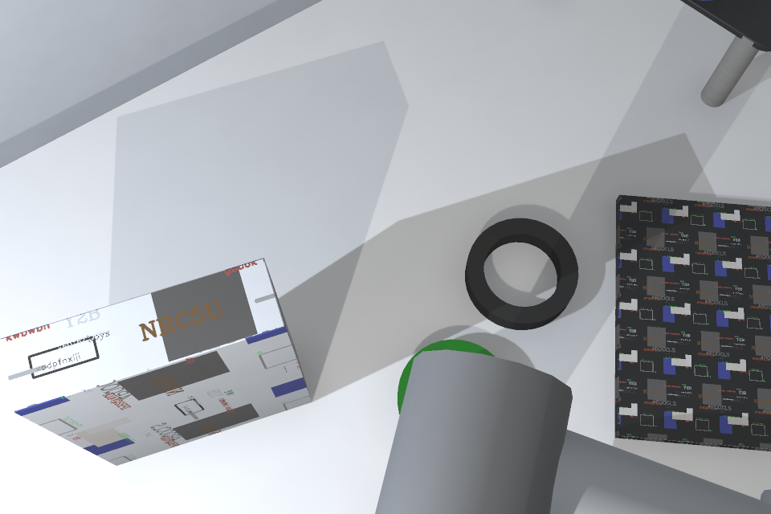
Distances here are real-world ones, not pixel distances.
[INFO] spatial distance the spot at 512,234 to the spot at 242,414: 12.5 inches
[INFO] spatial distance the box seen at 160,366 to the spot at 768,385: 22.9 inches
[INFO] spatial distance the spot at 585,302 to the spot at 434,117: 10.0 inches
